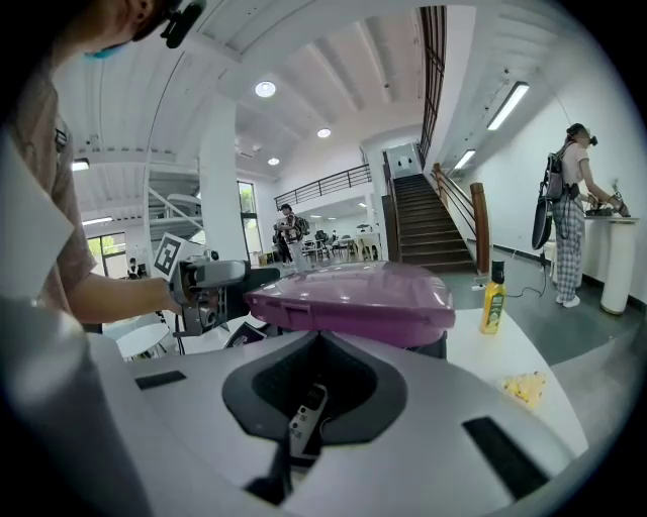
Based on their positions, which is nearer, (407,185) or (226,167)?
(226,167)

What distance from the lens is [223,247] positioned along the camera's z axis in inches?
41.56

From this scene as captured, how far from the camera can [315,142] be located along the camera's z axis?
645.2 cm

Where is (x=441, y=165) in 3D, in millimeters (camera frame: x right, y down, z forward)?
(3252, -2545, 3247)

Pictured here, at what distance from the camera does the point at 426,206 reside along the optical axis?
3.30 metres

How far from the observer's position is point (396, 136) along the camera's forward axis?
17.066 feet

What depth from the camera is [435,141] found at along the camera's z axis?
96.36 inches

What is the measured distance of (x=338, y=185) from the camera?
6.50m

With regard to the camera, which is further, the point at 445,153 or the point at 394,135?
the point at 394,135

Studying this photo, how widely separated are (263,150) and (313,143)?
96.81 inches

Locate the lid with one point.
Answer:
(355, 298)

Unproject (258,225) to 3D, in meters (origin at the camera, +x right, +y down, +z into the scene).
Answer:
(-3.407, -1.611, 7.502)

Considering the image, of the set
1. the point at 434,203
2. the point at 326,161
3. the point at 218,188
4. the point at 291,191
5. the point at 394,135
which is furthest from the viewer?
the point at 291,191

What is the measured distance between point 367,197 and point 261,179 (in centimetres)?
567.5

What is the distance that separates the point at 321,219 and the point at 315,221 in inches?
14.61

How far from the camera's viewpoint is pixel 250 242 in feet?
23.71

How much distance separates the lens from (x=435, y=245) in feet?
7.91

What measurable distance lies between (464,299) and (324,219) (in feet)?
24.30
